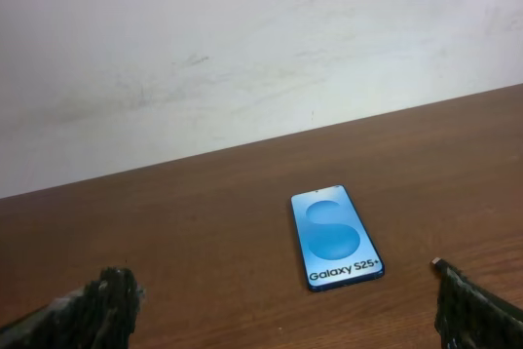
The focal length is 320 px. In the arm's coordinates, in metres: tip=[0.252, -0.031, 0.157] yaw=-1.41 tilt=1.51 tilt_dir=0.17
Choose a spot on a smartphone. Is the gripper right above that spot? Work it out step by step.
Smartphone: pixel (337, 237)
Where the gripper would land: below the image
Offset right in the image ≈ 0.019 m
Offset up in the image ≈ 0.200 m
Image right, in the arm's axes = (cos(yaw), sin(yaw)) = (cos(-1.41), sin(-1.41)) = (0.160, -0.987)
Image up, in the arm's axes = (-sin(yaw), cos(yaw)) = (0.987, 0.160)
Move = offset right · image right + offset up · image up = 0.019 · (0.160, -0.987) + 0.200 · (0.987, 0.160) = (0.200, 0.013) m
Target = tip + move = (0.252, -0.031) + (0.200, 0.013) = (0.452, -0.018) m
Length of the move = √(0.200² + 0.013²) = 0.200 m
Lined up (within 0.02 m)? 0.200 ≥ 0.02, so no
